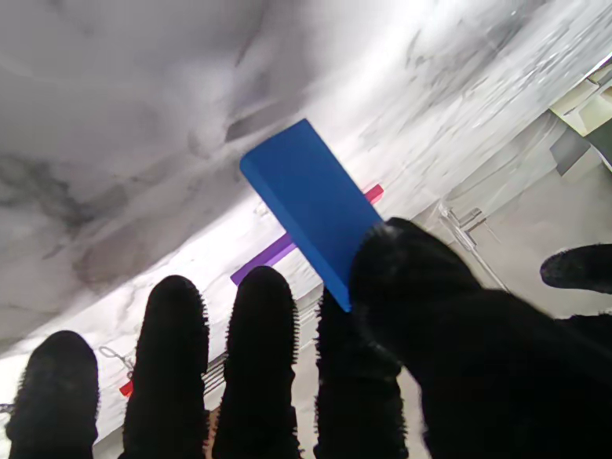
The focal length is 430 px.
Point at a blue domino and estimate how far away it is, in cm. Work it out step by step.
Location: (291, 167)
Edges: (291, 237), (358, 188)
Size in the image = sqrt((358 - 291)^2 + (237 - 188)^2) = 83 px
Physical size ≈ 1.9 cm
Depth = focal length * physical size / size in the image = 430 * 1.9 / 83 = 9.8 cm
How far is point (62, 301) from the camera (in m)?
0.12
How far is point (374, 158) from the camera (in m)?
0.22
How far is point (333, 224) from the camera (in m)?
0.10
